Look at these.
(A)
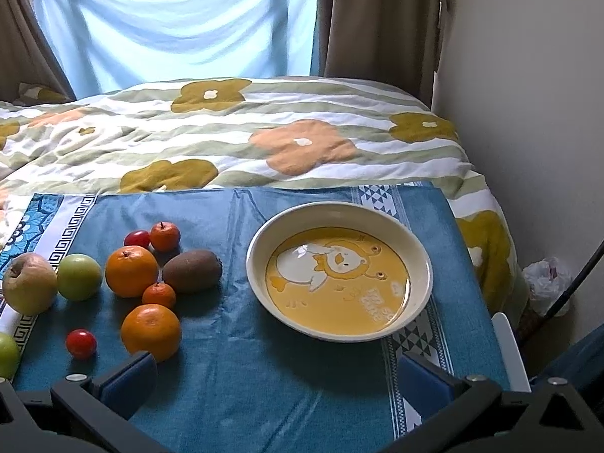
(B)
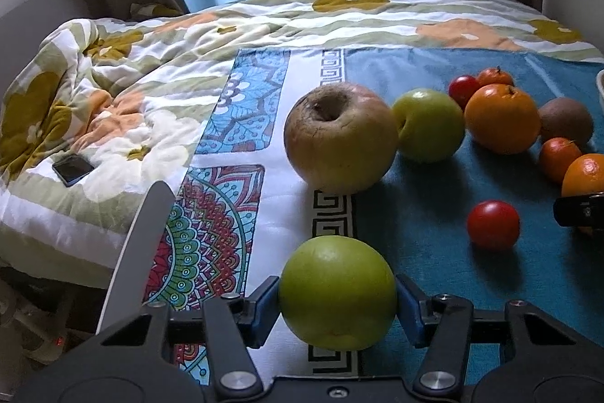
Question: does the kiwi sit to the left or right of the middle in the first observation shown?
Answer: Left.

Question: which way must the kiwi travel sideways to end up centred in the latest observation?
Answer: Left.

